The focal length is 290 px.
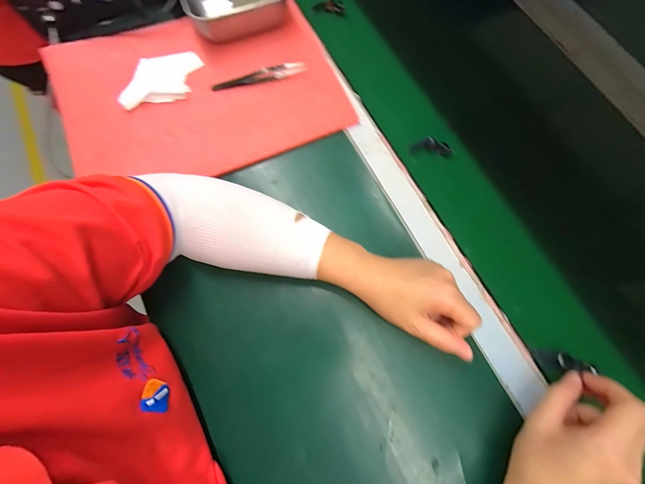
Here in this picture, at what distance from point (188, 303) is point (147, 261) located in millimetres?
88

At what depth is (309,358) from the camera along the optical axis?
12.95 inches

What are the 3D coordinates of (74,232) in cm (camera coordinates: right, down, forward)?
(-16.6, -0.6, 19.7)

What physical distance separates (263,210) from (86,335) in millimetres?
168

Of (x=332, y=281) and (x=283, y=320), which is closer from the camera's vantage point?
(x=332, y=281)

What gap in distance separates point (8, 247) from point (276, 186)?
0.793 ft

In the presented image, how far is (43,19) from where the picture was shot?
0.385 meters

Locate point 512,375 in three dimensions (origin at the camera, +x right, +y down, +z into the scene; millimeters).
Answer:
(189, 133, 292)

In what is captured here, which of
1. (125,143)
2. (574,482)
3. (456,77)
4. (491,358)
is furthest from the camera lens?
(456,77)

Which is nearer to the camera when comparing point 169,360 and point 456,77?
point 169,360

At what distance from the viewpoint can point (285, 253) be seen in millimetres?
287

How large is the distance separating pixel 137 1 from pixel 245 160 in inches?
11.73

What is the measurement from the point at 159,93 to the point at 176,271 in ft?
0.762

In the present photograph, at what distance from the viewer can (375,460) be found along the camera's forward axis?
276 mm

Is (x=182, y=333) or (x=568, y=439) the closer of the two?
(x=568, y=439)

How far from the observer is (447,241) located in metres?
0.339

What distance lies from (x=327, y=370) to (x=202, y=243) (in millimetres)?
190

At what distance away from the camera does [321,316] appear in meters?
0.334

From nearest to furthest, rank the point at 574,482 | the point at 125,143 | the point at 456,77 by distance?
the point at 574,482
the point at 125,143
the point at 456,77

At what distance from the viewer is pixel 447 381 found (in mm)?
300

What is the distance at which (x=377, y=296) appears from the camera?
274mm

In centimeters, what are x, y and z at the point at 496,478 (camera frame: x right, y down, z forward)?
(15.5, 21.0, 26.1)

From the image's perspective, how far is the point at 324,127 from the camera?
374 mm
